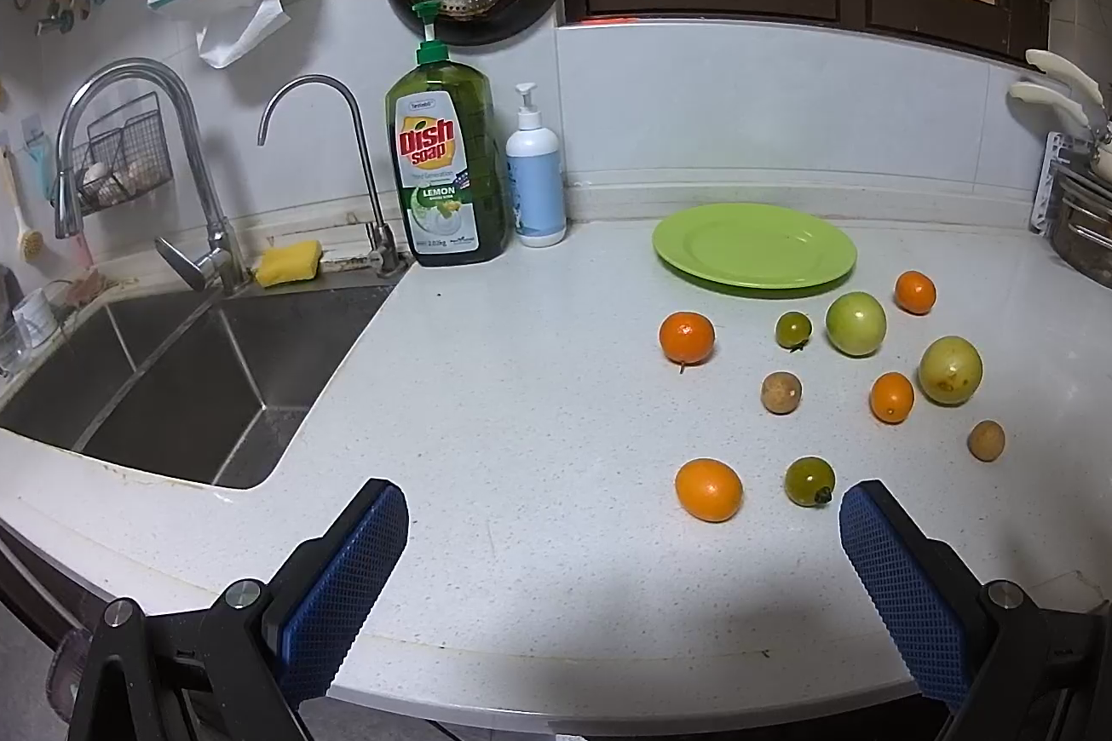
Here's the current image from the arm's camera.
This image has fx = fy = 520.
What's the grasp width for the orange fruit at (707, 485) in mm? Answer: 37 millimetres
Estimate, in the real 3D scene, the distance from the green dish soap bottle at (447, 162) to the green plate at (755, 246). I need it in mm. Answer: 345 millimetres
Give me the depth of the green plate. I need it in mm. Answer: 565 millimetres
